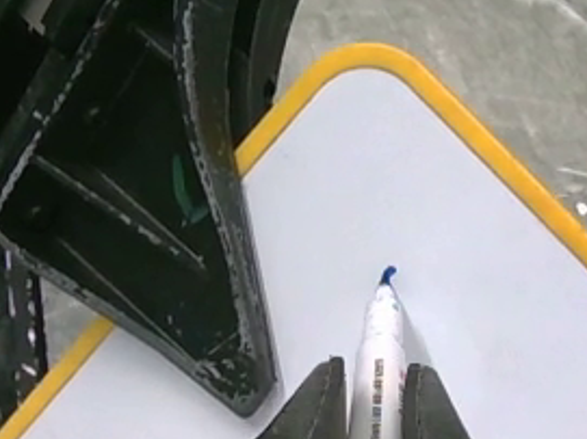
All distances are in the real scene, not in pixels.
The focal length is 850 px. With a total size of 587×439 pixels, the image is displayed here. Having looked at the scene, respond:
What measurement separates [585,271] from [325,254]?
6.2 centimetres

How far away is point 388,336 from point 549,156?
260 mm

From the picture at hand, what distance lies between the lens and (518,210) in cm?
18.7

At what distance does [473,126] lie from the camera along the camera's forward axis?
0.190 metres

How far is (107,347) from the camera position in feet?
0.771

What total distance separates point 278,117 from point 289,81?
0.227 meters

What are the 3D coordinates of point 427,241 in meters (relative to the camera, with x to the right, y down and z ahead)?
(0.031, 0.005, 0.196)

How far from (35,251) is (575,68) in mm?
297

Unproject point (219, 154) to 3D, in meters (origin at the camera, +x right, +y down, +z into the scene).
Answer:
(-0.017, -0.015, 0.207)

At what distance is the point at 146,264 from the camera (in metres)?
0.218

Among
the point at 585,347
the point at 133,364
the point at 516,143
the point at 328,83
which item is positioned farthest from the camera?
the point at 516,143

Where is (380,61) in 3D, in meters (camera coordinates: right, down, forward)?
(0.020, -0.036, 0.198)

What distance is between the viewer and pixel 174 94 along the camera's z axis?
8.34 inches

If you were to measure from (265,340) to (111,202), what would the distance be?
50mm

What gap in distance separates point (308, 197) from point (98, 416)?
0.284 feet

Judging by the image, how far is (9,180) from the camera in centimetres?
21.2

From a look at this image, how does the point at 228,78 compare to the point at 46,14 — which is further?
the point at 228,78

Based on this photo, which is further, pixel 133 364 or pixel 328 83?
pixel 133 364

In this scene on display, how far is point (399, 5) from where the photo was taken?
44.2 centimetres

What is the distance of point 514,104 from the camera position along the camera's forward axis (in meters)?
0.415

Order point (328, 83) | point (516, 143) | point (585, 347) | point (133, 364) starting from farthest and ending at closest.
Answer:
point (516, 143) → point (133, 364) → point (328, 83) → point (585, 347)

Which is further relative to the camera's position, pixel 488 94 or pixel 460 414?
pixel 488 94

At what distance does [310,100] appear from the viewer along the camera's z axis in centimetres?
20.6
